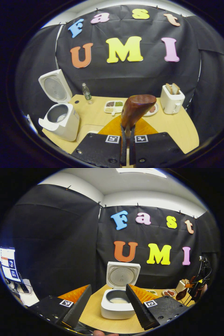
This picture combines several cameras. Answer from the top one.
(1) Does the table located at (180,128) or the dark wooden spoon located at (137,108) sit farther from the camera?
Solution: table
(2) Which is further into the scene, the point at (111,58) or the point at (71,67)?
Solution: point at (71,67)
(3) Quick sanity check: the point at (87,113) more than 10 inches out from the camera? Answer yes or no.
Solution: yes
(4) Work out how far the point at (142,105) is from the camera's viewpoint. Measure in inches. Digits only.
Solution: 2.6
(5) How far is the point at (116,78) from where the picture was taken in inches? Digits only.
Solution: 30.0
(6) So how far away from us is the point at (78,127) in this picture in inches? Digits only.
Solution: 15.9
(7) Can you tell how far the point at (101,77) is from the camera in inches? Digits only.
Solution: 31.7
